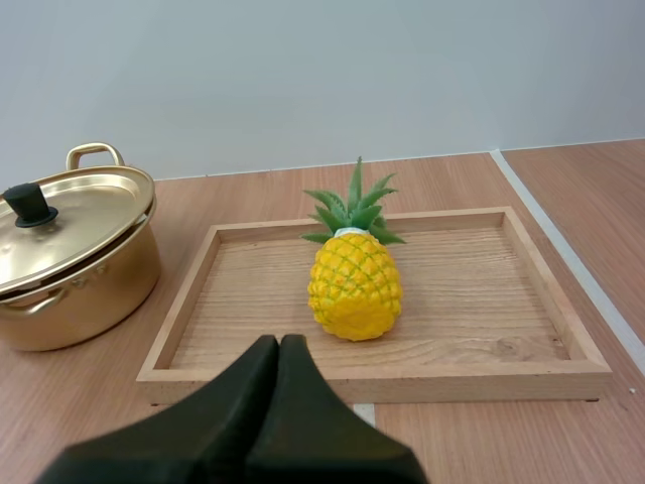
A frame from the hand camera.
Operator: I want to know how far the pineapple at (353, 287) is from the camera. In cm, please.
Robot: Approx. 22.4 centimetres.
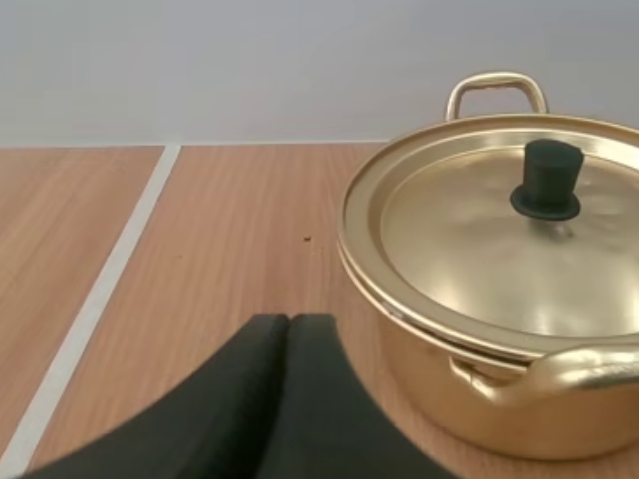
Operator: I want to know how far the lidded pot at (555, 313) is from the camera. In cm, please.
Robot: Approx. 22.6 centimetres.
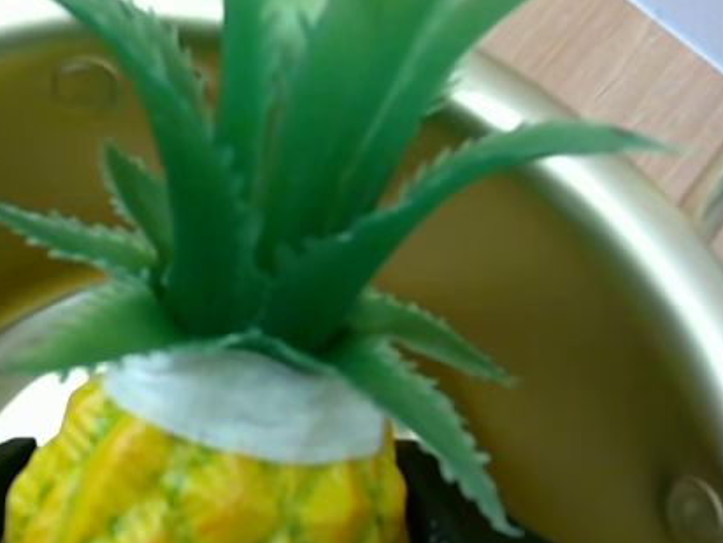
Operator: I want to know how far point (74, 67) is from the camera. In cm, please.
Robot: Approx. 9.5 centimetres.
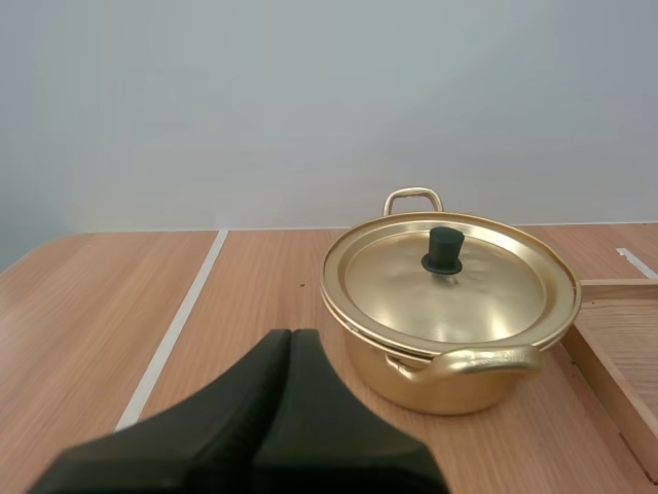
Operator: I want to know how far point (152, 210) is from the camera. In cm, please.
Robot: Approx. 48.2 centimetres.
